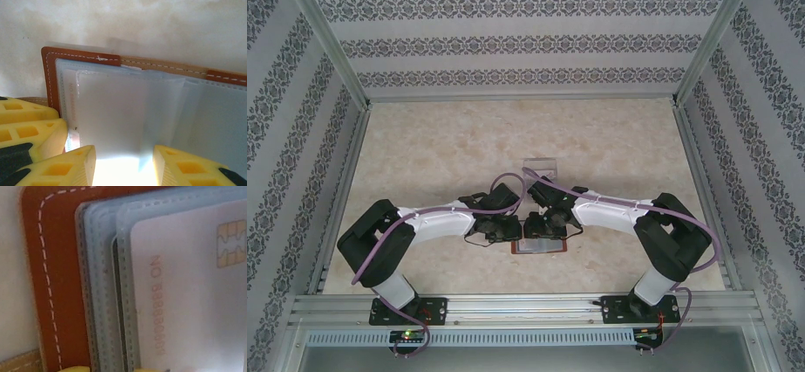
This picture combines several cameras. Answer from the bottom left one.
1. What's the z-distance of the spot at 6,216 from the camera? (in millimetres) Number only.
77
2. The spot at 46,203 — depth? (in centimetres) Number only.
7.8
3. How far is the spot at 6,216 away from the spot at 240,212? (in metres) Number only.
0.058
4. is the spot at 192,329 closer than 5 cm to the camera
No.
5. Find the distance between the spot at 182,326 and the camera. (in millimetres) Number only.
98
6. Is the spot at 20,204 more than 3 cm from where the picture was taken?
Yes.
